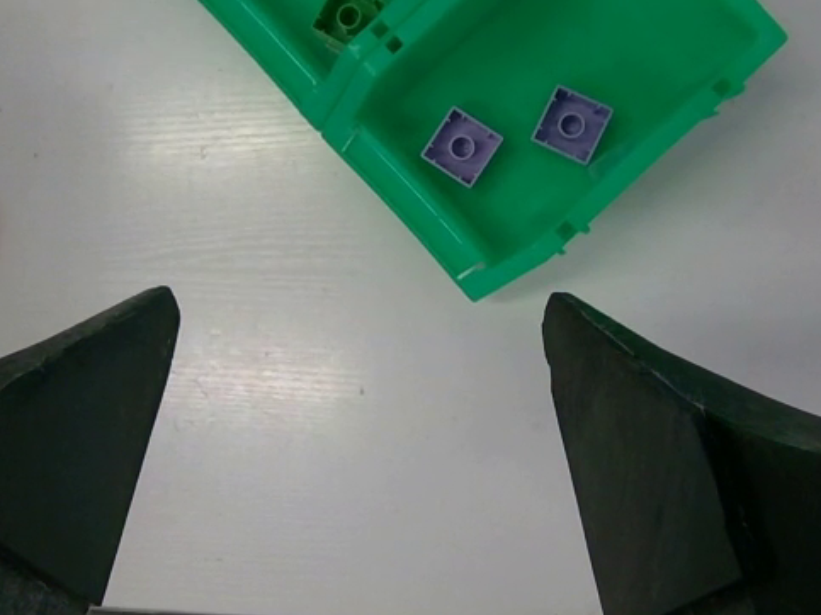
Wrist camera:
- I need the width of the purple lego at <463, 146>. Measure in centimetres. Tell me briefly.
- About 3.1cm, judging by the image.
